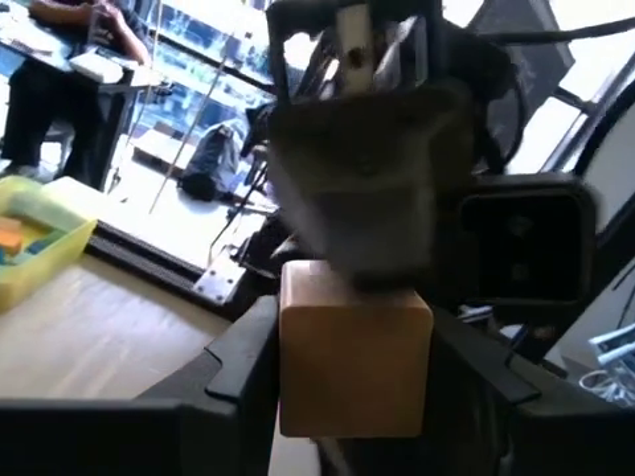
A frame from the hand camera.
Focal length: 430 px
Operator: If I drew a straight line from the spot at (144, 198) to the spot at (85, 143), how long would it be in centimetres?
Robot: 58 cm
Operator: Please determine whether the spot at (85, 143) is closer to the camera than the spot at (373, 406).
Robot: no
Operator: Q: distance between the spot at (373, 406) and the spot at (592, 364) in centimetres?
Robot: 300 cm
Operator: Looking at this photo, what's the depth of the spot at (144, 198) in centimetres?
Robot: 274 cm
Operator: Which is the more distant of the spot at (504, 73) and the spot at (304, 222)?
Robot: the spot at (504, 73)
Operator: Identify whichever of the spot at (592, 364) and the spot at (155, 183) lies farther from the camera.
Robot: the spot at (155, 183)
